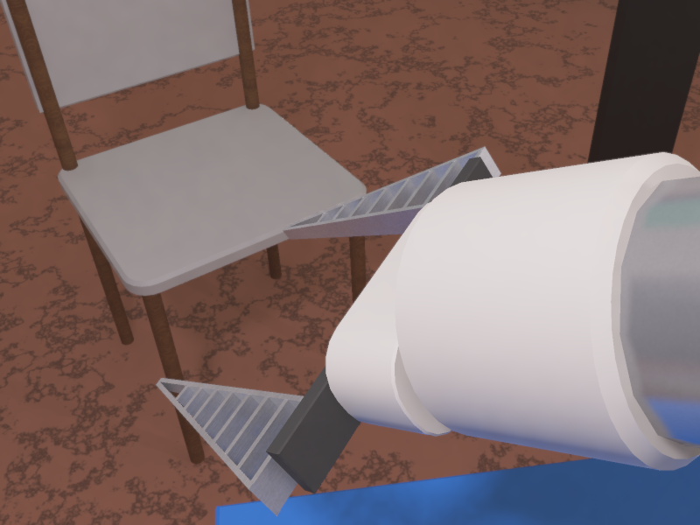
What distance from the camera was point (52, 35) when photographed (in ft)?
4.08

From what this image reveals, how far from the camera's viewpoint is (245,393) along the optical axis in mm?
248

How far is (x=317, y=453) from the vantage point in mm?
215

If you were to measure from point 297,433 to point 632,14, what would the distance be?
139.7cm

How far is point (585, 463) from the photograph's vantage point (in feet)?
1.16

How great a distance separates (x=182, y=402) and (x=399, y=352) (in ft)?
0.37

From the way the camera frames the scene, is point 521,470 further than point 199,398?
Yes

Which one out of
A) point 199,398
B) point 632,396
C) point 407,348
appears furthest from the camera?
point 199,398

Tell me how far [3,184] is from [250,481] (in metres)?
2.24

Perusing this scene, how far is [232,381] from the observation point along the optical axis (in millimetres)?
1575

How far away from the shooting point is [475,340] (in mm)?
174

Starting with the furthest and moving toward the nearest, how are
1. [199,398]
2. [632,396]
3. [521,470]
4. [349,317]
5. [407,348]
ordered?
[521,470]
[199,398]
[349,317]
[407,348]
[632,396]

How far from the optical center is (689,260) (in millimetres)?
144

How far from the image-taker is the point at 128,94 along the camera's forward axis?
259.8cm

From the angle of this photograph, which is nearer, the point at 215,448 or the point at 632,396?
the point at 632,396

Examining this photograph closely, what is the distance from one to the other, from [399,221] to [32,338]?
5.258ft

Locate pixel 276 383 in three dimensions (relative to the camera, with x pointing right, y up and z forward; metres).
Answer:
(-0.155, -0.253, 1.564)

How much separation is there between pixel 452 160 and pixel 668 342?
153mm

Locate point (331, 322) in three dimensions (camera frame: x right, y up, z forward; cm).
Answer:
(-4.3, -13.6, 169.7)

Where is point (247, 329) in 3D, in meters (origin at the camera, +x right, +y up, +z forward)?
(-0.232, -0.151, 1.691)

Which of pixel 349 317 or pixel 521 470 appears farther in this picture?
pixel 521 470

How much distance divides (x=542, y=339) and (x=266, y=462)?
0.09m

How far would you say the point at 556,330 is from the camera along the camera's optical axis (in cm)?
15.7
